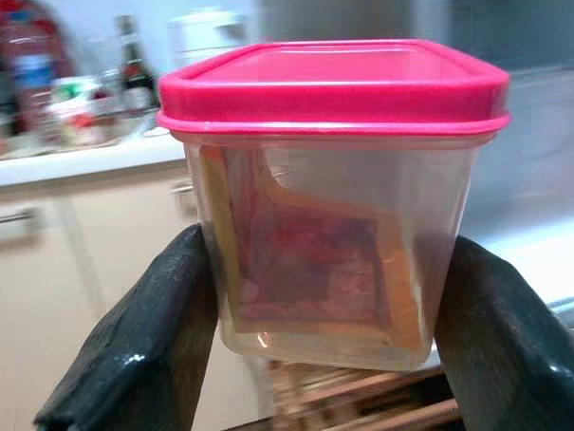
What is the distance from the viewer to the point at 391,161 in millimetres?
66

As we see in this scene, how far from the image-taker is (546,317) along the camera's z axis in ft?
0.199

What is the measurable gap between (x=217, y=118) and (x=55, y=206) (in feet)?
2.361

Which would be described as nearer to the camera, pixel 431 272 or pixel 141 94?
pixel 431 272

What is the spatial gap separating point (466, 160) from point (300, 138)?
0.092 ft

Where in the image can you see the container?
(330,200)

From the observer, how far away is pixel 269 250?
3.24 inches

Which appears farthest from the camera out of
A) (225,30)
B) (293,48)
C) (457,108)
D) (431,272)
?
(225,30)

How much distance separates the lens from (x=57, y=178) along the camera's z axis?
0.652 meters

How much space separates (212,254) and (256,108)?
0.036 metres

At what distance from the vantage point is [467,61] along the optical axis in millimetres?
79

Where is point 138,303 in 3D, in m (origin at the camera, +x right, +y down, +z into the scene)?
(-0.024, 0.014, 0.064)

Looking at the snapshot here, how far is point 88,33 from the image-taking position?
3.229ft

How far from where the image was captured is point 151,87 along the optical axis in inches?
40.73

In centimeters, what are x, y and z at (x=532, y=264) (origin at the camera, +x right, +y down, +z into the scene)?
(27.3, 5.4, 42.7)

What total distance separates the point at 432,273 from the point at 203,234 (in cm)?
4.8

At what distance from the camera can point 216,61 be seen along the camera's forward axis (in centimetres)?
9.4

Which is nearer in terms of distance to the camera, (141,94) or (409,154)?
(409,154)
